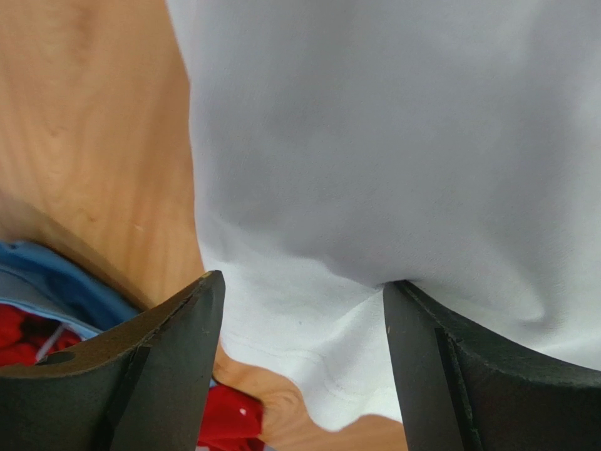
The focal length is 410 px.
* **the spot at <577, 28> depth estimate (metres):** 0.077
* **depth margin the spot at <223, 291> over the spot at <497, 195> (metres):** 0.040
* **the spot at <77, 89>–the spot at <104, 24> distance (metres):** 0.039
